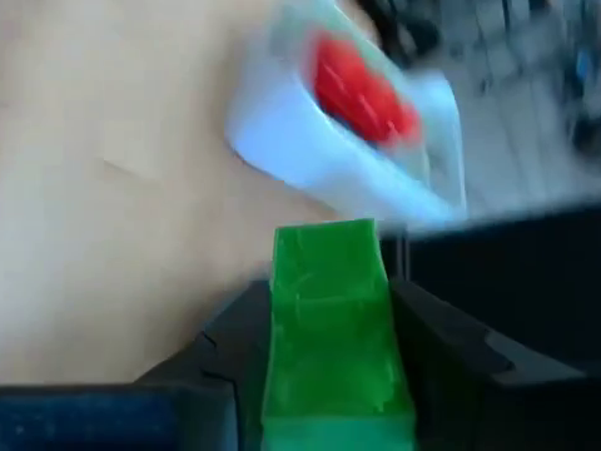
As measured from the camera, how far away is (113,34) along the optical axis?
0.228 meters

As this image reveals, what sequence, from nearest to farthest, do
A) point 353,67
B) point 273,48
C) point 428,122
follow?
point 353,67, point 273,48, point 428,122

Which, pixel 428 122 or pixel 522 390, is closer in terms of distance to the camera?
pixel 522 390

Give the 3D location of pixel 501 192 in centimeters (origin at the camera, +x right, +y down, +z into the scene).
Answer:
(164.2, -27.2, 338.8)

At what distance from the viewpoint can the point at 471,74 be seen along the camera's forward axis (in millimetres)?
3320

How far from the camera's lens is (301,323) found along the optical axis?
0.091 meters

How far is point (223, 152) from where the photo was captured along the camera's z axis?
0.270m

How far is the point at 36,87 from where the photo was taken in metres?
0.191

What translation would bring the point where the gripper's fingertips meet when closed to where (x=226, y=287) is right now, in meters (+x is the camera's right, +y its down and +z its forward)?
(-0.053, 0.019, 0.140)

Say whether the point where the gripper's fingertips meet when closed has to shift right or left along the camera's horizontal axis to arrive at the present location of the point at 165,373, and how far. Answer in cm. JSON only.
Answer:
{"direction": "left", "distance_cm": 2.7}

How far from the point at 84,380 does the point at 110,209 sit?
0.082m

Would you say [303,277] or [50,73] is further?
[50,73]

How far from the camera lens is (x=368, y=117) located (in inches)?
9.98

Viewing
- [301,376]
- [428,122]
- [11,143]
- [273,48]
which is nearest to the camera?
[301,376]

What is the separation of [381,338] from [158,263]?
0.163 m

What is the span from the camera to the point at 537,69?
313.4cm

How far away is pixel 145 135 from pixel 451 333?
0.206 meters

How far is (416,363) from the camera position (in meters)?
0.078

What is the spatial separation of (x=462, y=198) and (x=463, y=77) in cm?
343.5

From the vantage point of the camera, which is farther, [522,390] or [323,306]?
[323,306]

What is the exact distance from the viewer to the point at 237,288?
256 millimetres

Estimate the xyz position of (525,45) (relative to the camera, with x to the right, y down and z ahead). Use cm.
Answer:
(166.2, -133.2, 306.2)

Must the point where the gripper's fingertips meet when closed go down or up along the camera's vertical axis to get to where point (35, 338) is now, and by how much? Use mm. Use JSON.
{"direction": "down", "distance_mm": 30}

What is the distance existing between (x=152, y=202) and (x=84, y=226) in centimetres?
3.9

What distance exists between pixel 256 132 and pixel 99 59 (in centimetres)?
9.7

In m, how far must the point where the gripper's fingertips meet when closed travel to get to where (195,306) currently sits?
0.141

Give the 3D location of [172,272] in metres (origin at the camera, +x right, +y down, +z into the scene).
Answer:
(-0.072, 0.026, 0.225)
